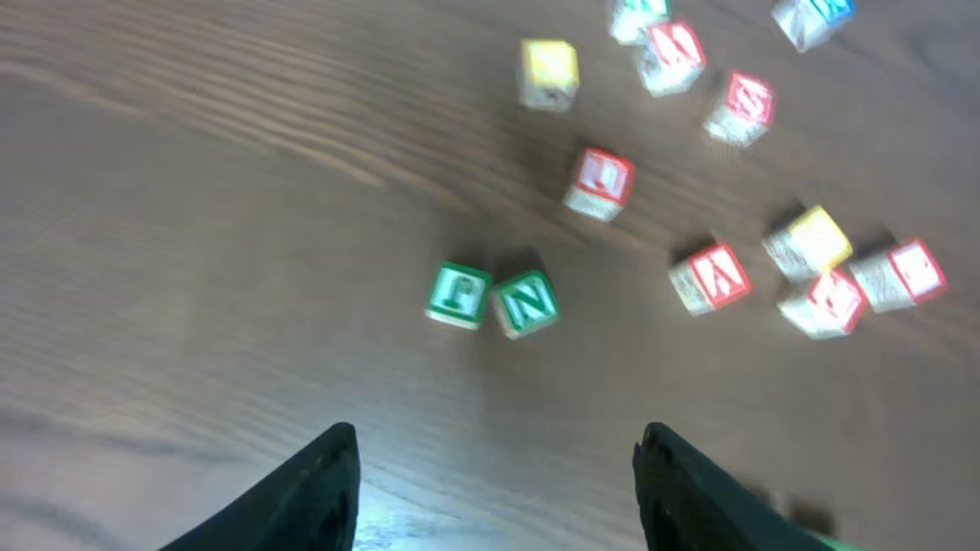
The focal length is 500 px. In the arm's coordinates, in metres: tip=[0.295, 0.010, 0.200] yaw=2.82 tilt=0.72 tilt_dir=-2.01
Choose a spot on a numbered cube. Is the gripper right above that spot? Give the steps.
Numbered cube: at (899, 276)
Where the gripper would land: (453, 422)
Gap right in the image: about 0.275 m
Gap up in the image: about 0.091 m
Image right, in the arm's axes = (cos(yaw), sin(yaw)) = (cos(2.82), sin(2.82)) = (-0.949, 0.316)
Image up, in the arm's axes = (-sin(yaw), cos(yaw)) = (-0.316, -0.949)
Move = gap right * image right + gap up * image up = 0.275 * (-0.949, 0.316) + 0.091 * (-0.316, -0.949) = (-0.290, 0.001) m
Target = tip + move = (0.295, 0.010) + (-0.290, 0.001) = (0.005, 0.011) m
Length of the move = sqrt((-0.290)^2 + 0.001^2) = 0.290 m
Lined up (within 0.02 m)? 0.290 >= 0.02, so no
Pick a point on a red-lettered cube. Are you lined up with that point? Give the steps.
Red-lettered cube: at (824, 305)
Where the gripper would land: (453, 422)
Gap right in the image: about 0.222 m
Gap up in the image: about 0.071 m
Image right, in the arm's axes = (cos(yaw), sin(yaw)) = (cos(2.82), sin(2.82)) = (-0.949, 0.316)
Image up, in the arm's axes = (-sin(yaw), cos(yaw)) = (-0.316, -0.949)
Move = gap right * image right + gap up * image up = 0.222 * (-0.949, 0.316) + 0.071 * (-0.316, -0.949) = (-0.233, 0.003) m
Target = tip + move = (0.295, 0.010) + (-0.233, 0.003) = (0.062, 0.013) m
Length of the move = sqrt((-0.233)^2 + 0.003^2) = 0.233 m
Lined up (within 0.02 m)? 0.233 >= 0.02, so no
